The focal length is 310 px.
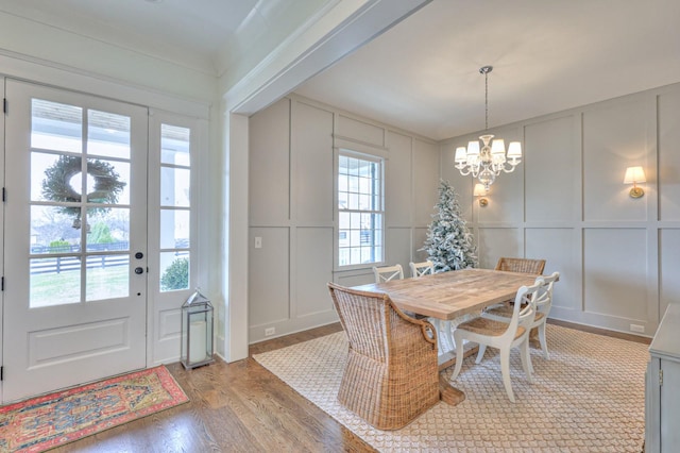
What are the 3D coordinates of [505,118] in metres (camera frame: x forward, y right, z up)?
(4.69, 2.49, 1.62)

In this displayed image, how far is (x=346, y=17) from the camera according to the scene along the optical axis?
1.74 m

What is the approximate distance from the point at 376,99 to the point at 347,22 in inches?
91.2

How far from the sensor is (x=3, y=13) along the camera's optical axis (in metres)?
2.23

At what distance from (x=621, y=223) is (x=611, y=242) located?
0.26m

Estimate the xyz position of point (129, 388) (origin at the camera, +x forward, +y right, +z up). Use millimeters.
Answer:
(2508, -1697, -1303)

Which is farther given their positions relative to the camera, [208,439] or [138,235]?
[138,235]

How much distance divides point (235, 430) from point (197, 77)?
3121mm

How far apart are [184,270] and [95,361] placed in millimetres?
980

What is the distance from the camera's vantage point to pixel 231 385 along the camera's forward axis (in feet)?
8.54

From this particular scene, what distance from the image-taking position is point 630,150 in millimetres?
3873

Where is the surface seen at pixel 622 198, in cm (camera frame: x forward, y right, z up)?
(394, 356, 36)

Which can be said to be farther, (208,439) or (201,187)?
(201,187)

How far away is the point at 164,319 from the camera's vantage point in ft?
9.72

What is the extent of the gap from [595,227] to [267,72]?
4456mm

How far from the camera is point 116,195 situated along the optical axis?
2711 mm

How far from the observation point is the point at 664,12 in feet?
7.70

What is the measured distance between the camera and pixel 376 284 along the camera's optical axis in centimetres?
300

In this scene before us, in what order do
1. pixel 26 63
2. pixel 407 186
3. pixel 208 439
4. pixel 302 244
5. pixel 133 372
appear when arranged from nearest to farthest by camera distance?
pixel 208 439, pixel 26 63, pixel 133 372, pixel 302 244, pixel 407 186

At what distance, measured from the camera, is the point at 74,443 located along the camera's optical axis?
1896 mm

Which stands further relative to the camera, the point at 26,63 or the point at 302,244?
the point at 302,244

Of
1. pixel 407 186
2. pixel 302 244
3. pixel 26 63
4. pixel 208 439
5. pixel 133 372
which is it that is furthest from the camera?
pixel 407 186

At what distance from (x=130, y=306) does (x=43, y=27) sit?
7.55ft
